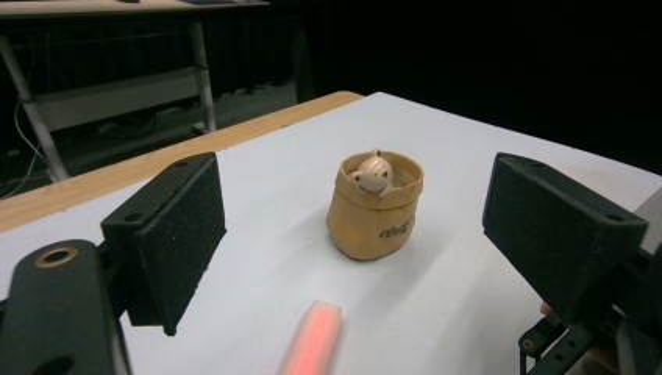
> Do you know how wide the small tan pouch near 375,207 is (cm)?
7.5 cm or so.
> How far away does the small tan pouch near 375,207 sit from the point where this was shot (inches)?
Roughly 11.1 in from the viewpoint.
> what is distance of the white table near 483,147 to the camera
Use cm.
It's roughly 53.6 cm from the lens.
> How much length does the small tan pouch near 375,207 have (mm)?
I'd say 110 mm.
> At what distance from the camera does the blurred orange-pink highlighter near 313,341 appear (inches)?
About 9.1 in.
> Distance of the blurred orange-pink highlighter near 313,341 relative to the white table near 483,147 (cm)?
Just about 43.0 cm.
